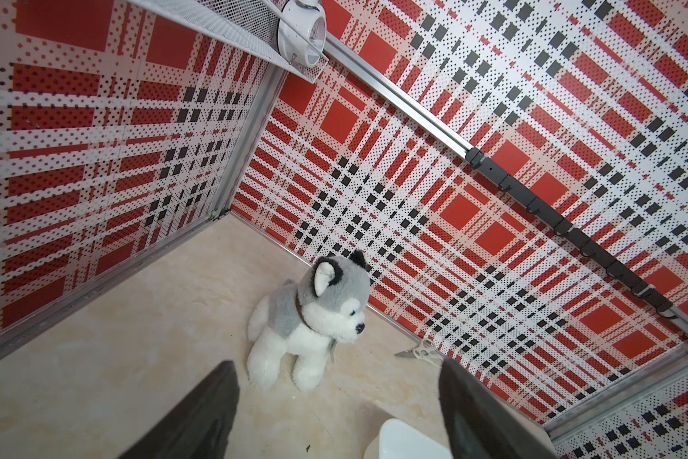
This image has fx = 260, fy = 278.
1. Horizontal alignment with the plush dog requires moving which way, left or right?
left
2. In gripper-forward terms, how far away is the plush dog from the tips, in inches?
8.4
